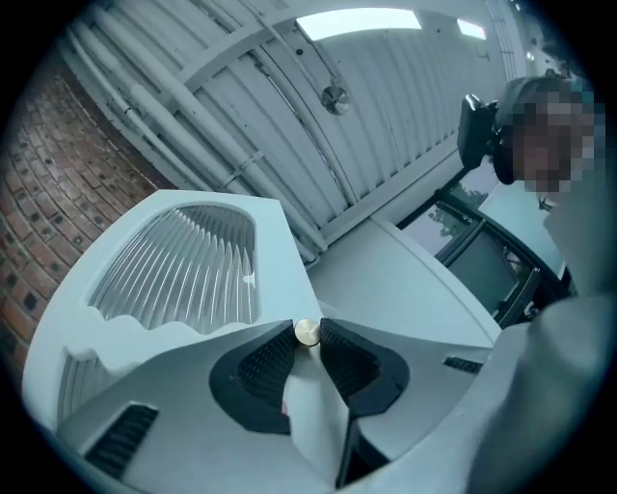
nearer the camera, the spot at pixel 243,142 or the spot at pixel 337,252 ... The spot at pixel 243,142.
the spot at pixel 280,165 z distance from camera ... 3.8 feet.
range the spot at pixel 389,207 to the spot at pixel 337,252 ... 2.5 feet.
depth to the spot at pixel 321,166 ... 4.2 feet.
the spot at pixel 322,240 z-depth ... 4.3 feet.
the spot at pixel 333,276 depth value ... 4.6 feet.
camera-to-spot at pixel 389,207 distance ... 4.8 feet.
